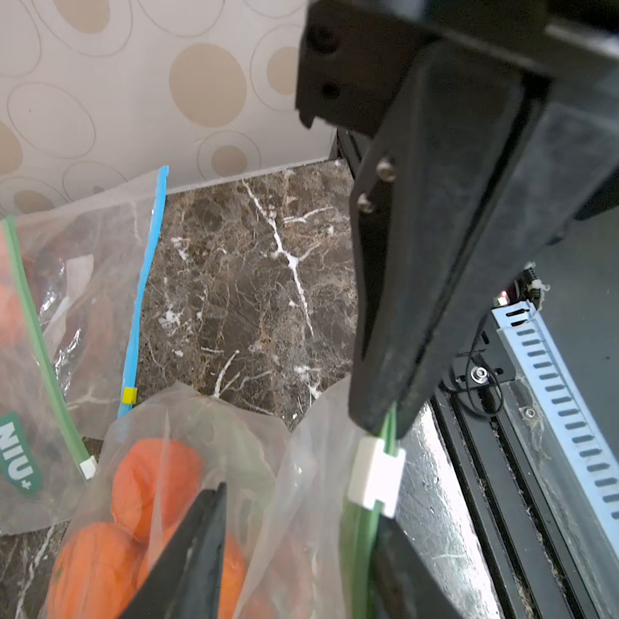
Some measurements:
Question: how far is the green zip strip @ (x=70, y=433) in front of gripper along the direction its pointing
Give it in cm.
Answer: approx. 15.2 cm

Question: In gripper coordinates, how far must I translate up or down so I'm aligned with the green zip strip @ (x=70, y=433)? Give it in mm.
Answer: down 130 mm

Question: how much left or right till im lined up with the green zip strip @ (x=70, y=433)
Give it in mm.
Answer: left 181 mm

